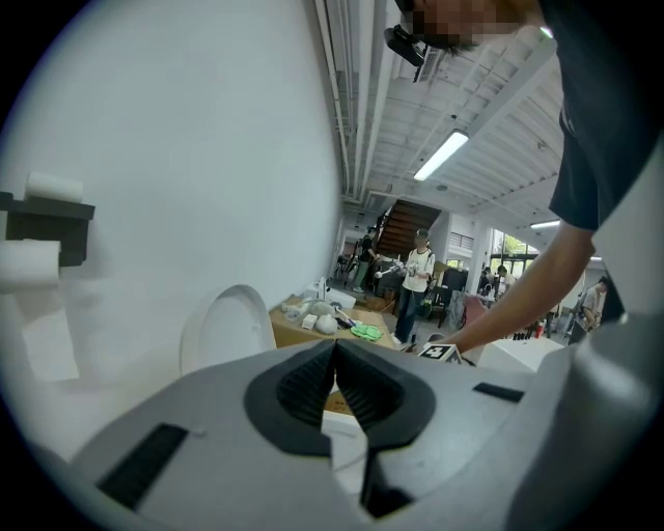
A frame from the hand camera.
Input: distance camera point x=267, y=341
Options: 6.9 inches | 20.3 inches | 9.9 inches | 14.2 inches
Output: 20.3 inches
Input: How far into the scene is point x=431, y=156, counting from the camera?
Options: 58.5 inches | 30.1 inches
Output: 58.5 inches
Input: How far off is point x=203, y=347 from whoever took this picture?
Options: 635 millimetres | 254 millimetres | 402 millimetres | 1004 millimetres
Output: 254 millimetres
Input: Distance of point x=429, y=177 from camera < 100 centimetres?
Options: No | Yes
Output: No
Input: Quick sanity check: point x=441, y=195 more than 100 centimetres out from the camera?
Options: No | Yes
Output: Yes
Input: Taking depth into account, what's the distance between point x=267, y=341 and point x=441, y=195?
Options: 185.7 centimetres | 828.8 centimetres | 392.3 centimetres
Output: 392.3 centimetres
